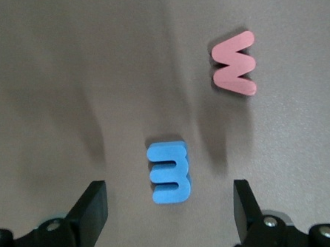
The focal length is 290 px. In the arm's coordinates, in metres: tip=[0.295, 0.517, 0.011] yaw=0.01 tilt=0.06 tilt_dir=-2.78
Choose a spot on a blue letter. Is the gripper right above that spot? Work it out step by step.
Blue letter: at (170, 172)
Where the gripper would land: (171, 180)
Gap right in the image ~ 0.000 m
Gap up in the image ~ 0.005 m
Image right, in the arm's axes = (cos(yaw), sin(yaw)) = (cos(0.01), sin(0.01)) = (1.000, 0.010)
Image up, in the arm's axes = (-sin(yaw), cos(yaw)) = (-0.010, 1.000)
Move = gap right * image right + gap up * image up = 0.000 * (1.000, 0.010) + 0.005 * (-0.010, 1.000) = (0.000, 0.005) m
Target = tip + move = (0.295, 0.517) + (0.000, 0.005) = (0.295, 0.522) m
Distance to move = sqrt(0.000**2 + 0.005**2) = 0.005 m
Lined up (within 0.02 m)? 0.005 < 0.02, so yes
